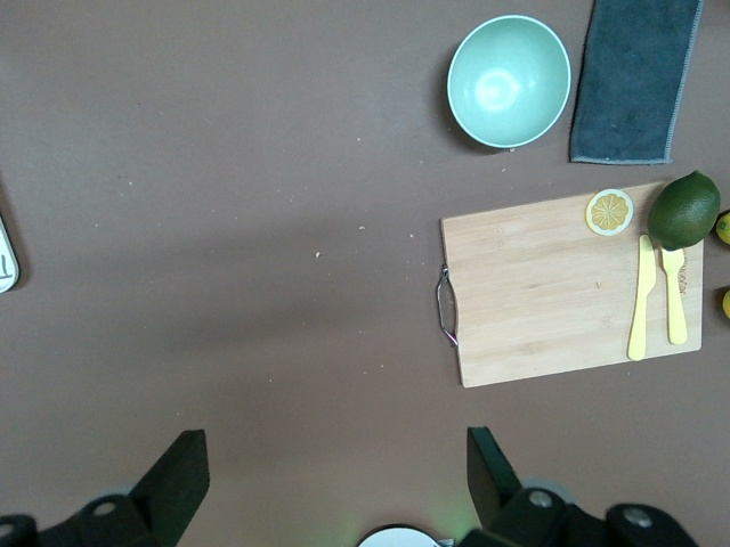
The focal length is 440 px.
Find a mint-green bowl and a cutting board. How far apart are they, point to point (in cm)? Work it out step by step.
Mint-green bowl: at (508, 86), depth ≈ 51.4 cm
Cutting board: at (543, 285), depth ≈ 57.1 cm
Difference across the image ≈ 24.4 cm
Depth difference = 57.1 - 51.4 = 5.7 cm
Straight-line distance = sqrt(difference across the image^2 + depth difference^2) = sqrt(24.4^2 + 5.7^2) = 25.1 cm
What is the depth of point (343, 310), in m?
0.591
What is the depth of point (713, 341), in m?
0.605
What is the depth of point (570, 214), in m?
0.549
